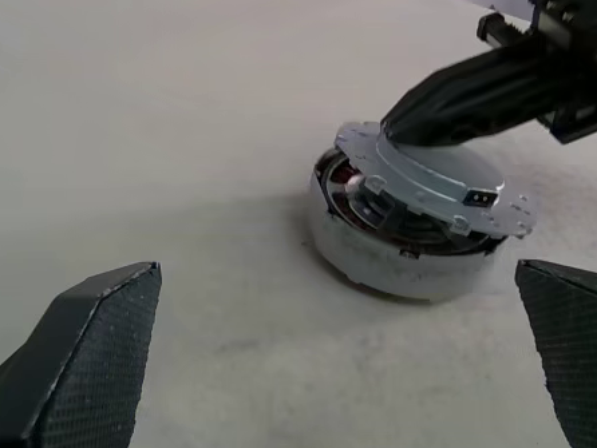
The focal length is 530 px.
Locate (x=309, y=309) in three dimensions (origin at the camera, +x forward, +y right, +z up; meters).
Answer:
(0.224, 0.005, -0.037)

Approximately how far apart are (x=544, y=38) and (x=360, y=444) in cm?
17.1

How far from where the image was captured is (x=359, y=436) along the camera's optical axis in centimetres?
18.3

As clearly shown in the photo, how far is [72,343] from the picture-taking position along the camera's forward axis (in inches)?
2.57

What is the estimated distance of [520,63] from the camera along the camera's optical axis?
0.21 meters

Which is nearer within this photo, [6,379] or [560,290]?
[6,379]

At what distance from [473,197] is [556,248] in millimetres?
99

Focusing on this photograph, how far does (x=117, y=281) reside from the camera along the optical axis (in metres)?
0.08

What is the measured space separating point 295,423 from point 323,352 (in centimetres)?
3.4

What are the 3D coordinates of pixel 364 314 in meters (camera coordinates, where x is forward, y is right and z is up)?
(0.227, 0.029, -0.040)

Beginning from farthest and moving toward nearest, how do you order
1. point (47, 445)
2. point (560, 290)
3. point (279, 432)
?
point (279, 432) → point (560, 290) → point (47, 445)

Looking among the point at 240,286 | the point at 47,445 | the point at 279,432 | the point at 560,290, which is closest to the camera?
the point at 47,445

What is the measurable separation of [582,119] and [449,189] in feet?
0.20

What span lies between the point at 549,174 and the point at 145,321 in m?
0.32

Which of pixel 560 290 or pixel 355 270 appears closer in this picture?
pixel 560 290

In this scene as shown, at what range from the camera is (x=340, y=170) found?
0.814 ft

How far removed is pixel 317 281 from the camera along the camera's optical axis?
0.777ft

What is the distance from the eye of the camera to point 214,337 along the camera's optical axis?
0.20m

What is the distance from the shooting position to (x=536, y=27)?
21.1 cm

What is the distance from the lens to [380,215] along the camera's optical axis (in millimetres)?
224

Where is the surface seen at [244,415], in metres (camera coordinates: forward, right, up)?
(0.181, -0.019, -0.068)

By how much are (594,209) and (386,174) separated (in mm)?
174

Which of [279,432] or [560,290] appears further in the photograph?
[279,432]
